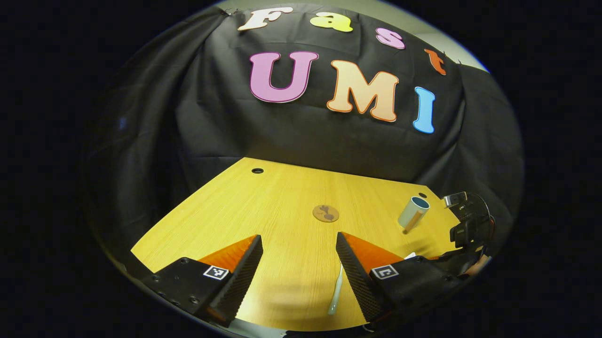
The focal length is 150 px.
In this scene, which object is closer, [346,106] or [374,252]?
[374,252]

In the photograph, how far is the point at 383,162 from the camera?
2.220ft

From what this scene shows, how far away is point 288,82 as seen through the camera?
54.4 centimetres

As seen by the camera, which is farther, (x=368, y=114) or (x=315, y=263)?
(x=368, y=114)

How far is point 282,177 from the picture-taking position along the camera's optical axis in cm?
61.6

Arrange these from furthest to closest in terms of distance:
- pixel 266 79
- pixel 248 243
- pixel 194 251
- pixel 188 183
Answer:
1. pixel 188 183
2. pixel 266 79
3. pixel 194 251
4. pixel 248 243

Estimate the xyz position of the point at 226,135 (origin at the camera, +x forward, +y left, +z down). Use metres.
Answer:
(0.664, 0.370, -0.210)

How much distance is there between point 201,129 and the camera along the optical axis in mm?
592

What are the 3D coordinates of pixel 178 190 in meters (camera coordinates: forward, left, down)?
(0.629, 0.687, 0.113)

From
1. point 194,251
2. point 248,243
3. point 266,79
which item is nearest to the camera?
point 248,243

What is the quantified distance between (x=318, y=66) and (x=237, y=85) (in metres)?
0.380

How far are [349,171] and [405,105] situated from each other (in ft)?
1.612

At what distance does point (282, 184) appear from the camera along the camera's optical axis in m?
0.568

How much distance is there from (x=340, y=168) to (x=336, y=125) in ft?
0.794

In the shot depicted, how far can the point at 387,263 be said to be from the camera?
0.247 feet

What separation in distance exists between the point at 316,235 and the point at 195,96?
0.843 m

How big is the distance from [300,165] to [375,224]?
0.468 metres

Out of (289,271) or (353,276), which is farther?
(289,271)

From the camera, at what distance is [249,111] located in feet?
2.011

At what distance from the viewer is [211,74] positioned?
0.475 m

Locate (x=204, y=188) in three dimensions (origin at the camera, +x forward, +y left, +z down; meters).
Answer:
(0.444, 0.338, 0.065)

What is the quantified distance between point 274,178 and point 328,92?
478mm

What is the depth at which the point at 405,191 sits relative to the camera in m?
0.612
